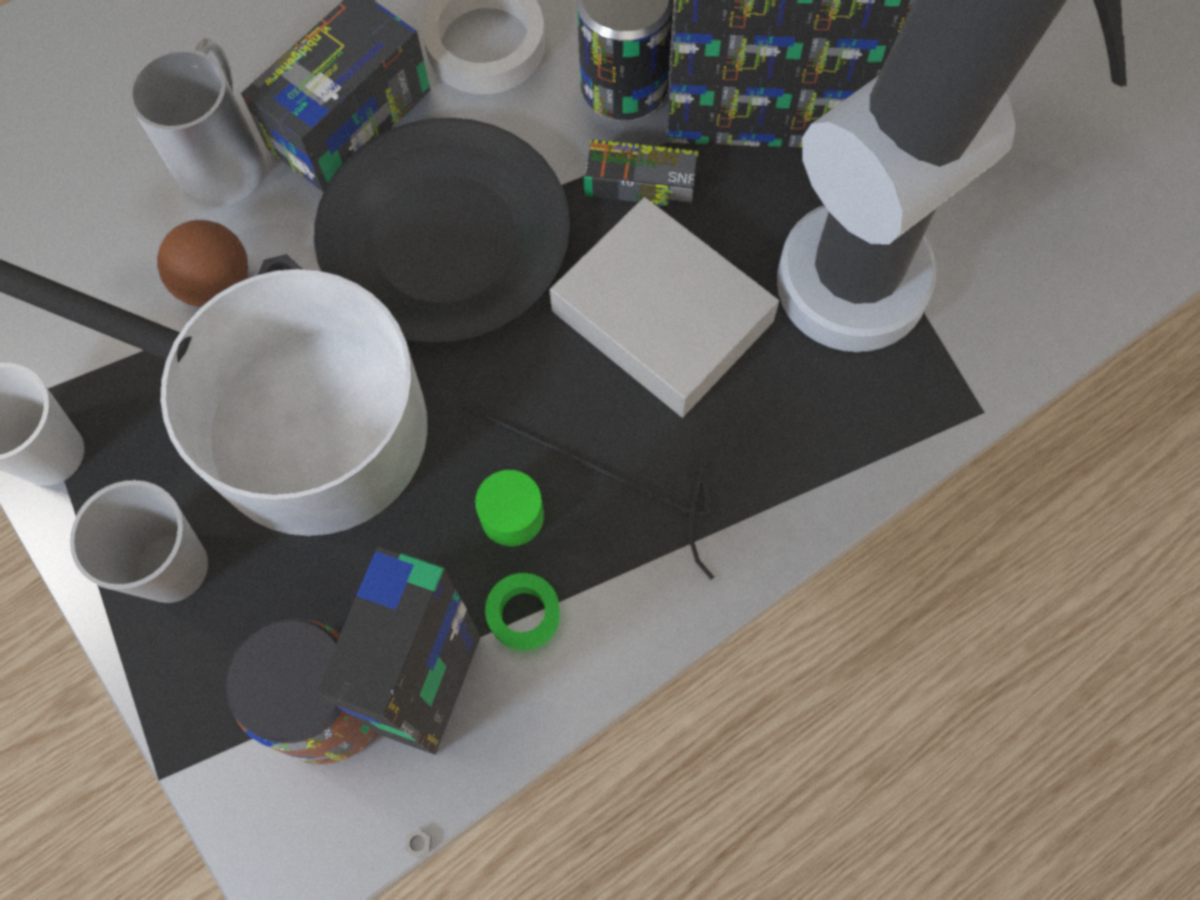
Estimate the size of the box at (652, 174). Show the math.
True span ≈ 8.5 cm
Edges: (586, 167), (693, 179)
Span in the image = √((693 - 586)² + (179 - 167)²) = 108 px
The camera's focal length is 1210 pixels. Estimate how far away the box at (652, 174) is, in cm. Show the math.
Distance from the camera = focal length × true span / span in the image = 1210 × 8.5 / 108 = 95.2 cm
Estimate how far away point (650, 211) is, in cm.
93.4
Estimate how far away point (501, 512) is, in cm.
85.4
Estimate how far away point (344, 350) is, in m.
0.934
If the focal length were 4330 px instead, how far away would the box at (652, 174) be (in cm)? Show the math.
Distance from the camera = focal length × true span / span in the image = 4330 × 8.5 / 108 = 340.8 cm
